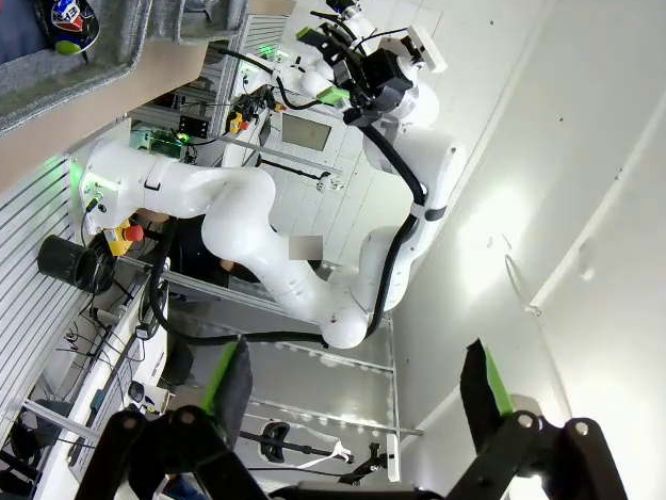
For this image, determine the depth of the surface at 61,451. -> approximately 58 cm
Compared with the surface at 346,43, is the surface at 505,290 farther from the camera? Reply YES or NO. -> YES
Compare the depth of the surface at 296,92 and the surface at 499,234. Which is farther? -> the surface at 499,234
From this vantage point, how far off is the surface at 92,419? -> approximately 72 cm
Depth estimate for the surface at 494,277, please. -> approximately 247 cm
